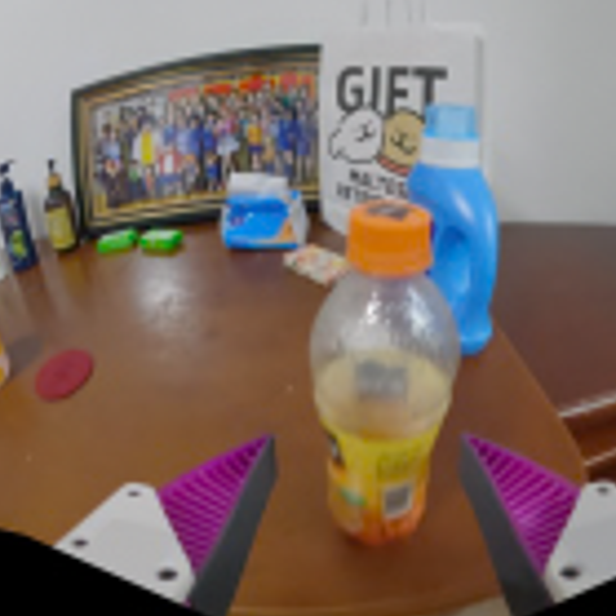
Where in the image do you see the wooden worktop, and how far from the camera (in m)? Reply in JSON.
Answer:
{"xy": [139, 370], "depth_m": 0.404}

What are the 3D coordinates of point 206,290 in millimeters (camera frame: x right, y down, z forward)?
(-148, -25, 547)

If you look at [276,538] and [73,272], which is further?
[73,272]

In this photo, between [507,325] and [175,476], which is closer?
[175,476]

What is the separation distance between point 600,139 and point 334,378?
108.8cm

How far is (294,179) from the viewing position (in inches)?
30.57

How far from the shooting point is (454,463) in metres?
0.28

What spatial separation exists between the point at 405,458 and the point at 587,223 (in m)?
1.07

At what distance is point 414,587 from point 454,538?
0.05 metres

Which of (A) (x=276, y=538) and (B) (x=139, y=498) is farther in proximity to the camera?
(A) (x=276, y=538)

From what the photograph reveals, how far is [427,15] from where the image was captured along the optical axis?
0.65 metres

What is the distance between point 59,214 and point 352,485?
2.654 ft

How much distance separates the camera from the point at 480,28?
13.34 inches

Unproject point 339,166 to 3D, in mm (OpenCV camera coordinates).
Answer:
(47, -241, 628)

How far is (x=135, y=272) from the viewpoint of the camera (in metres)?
0.62

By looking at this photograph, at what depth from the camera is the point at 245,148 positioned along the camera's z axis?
0.75m

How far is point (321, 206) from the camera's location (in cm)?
71.1

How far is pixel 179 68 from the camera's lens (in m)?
0.66
